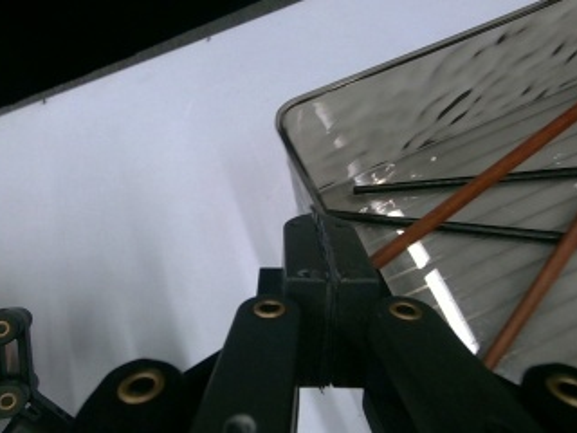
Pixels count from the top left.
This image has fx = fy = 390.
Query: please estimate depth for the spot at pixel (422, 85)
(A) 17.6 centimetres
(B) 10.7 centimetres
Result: (A) 17.6 centimetres
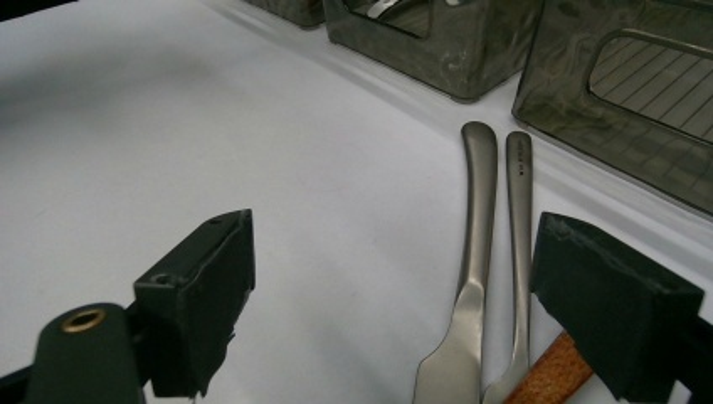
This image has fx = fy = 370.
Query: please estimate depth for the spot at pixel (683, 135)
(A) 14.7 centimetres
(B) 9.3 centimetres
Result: (A) 14.7 centimetres
